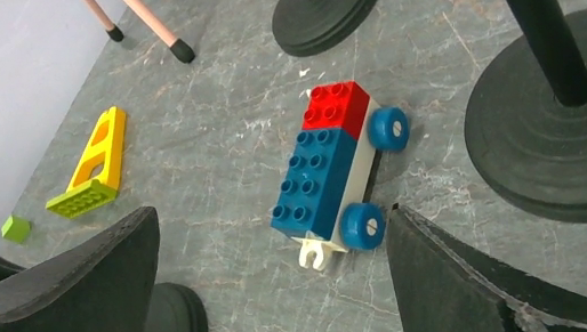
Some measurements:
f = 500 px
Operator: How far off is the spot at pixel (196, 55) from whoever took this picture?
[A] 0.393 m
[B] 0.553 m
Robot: B
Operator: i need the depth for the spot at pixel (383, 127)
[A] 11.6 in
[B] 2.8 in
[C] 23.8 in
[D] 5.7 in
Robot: A
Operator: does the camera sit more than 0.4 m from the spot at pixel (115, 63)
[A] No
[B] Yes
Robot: B
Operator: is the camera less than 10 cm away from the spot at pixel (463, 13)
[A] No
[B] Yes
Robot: A
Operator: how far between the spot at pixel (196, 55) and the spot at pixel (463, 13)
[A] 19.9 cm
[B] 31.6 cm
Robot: B
